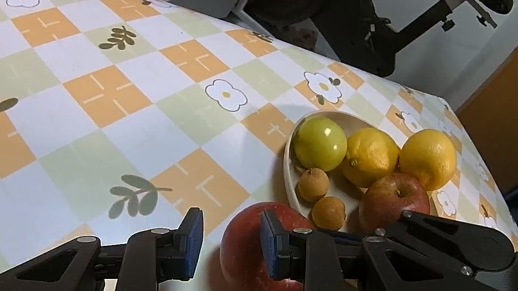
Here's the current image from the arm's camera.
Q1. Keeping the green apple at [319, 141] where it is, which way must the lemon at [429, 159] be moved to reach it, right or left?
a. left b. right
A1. a

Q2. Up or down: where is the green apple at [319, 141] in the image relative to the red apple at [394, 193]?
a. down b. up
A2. b

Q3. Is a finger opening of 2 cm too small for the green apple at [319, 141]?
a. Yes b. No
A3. a

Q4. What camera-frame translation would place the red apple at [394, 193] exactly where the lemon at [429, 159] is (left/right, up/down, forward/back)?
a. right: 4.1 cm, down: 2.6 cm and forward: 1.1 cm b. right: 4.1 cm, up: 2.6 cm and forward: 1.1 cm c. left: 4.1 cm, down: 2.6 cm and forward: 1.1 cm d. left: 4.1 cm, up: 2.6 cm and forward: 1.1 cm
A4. b

